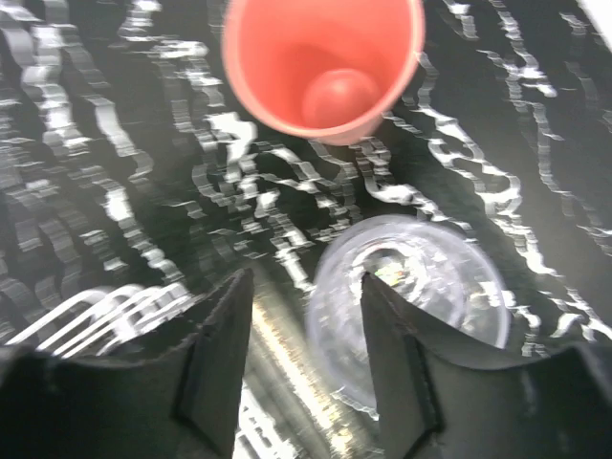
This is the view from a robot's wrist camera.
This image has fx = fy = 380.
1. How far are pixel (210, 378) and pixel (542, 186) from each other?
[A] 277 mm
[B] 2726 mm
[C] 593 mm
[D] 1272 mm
A
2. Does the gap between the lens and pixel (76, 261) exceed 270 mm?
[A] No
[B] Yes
B
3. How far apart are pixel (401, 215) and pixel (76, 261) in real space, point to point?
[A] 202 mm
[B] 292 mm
B
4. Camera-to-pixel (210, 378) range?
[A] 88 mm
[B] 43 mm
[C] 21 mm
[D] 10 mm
A
